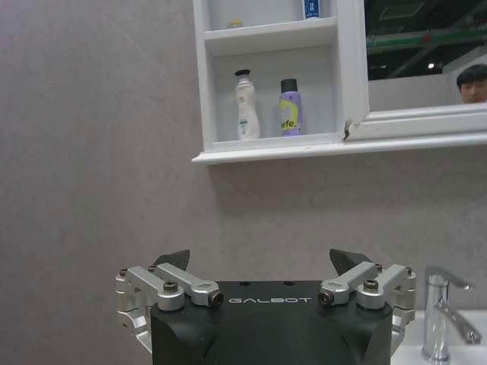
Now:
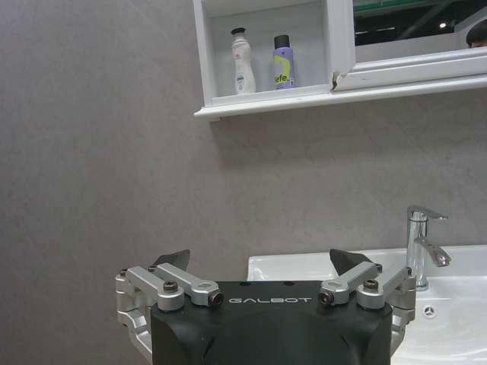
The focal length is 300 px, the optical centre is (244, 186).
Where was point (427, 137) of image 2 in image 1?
[442, 190]
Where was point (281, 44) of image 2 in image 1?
[289, 88]
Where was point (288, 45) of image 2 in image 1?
[295, 89]
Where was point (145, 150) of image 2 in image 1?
[137, 192]
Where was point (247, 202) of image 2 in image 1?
[246, 254]
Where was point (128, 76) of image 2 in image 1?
[122, 113]
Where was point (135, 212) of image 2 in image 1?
[121, 260]
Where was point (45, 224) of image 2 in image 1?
[19, 270]
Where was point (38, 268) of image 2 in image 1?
[6, 320]
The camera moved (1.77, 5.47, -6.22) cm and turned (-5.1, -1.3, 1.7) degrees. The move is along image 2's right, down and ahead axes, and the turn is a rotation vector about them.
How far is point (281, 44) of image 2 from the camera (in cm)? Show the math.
In image 1: (289, 88)
Lens distortion: small
With the camera's turn undone = (289, 88) rotated by (5.1, 1.3, -1.7) degrees = (294, 56)
Disparity in x = 294 - 281 = 13 px
Pixels from centre = 294 - 244 = 50 px
Depth = (focal length × move right - pixels from centre × move ahead) / disparity = (300 × 1.77 - 50 × (-6.22)) / 13 = (531 - (-311)) / 13 = 842 / 13 = 64.8 cm
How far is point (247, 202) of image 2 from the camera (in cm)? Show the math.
In image 1: (246, 254)
Lens distortion: small
With the camera's turn undone = (246, 254) rotated by (5.1, 1.3, -1.7) degrees = (254, 226)
Disparity in y = 226 - 202 = 24 px
Pixels from centre = 226 - 186 = 40 px
Depth = (focal length × move down - pixels from centre × move ahead) / disparity = (300 × 5.47 - 40 × (-6.22)) / 24 = (1641 - (-248.8)) / 24 = 1889.8 / 24 = 78.7 cm
